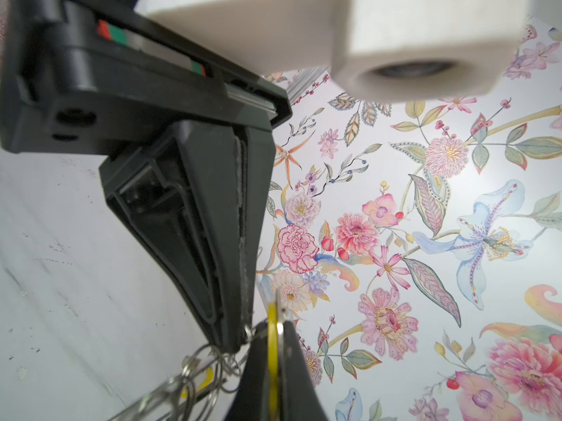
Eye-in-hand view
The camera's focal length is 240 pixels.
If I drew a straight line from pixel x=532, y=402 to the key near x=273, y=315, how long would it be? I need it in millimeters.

678 millimetres

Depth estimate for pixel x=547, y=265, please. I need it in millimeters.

490 millimetres

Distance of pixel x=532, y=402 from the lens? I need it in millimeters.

476 millimetres

